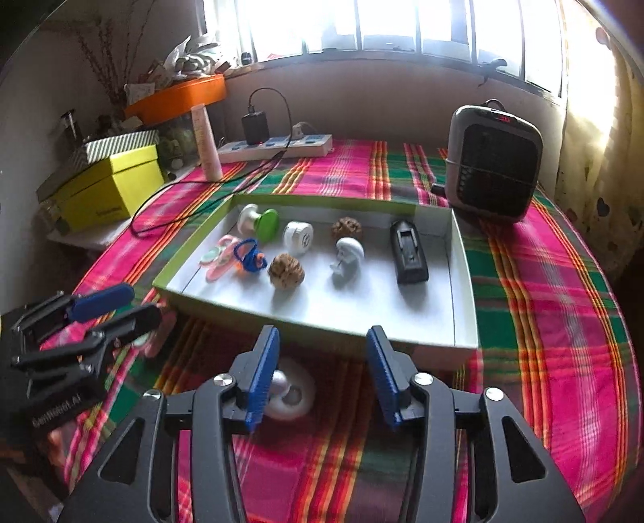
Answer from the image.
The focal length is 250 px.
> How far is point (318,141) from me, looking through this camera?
about 0.423 metres
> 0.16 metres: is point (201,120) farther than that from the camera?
yep
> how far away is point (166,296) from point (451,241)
about 0.254 metres
